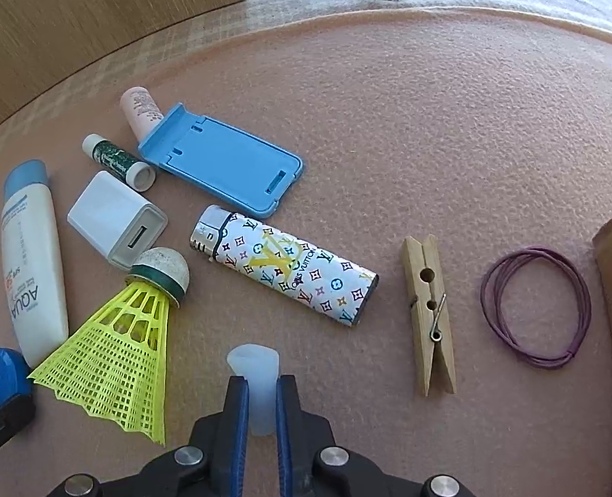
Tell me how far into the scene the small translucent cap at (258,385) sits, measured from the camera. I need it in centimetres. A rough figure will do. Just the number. 11
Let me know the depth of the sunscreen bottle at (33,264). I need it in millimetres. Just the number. 153
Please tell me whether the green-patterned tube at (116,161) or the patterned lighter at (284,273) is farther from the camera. green-patterned tube
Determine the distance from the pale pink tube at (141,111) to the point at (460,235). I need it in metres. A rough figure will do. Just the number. 0.18
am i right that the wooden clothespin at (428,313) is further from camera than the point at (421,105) Nope
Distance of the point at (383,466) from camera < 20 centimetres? Yep
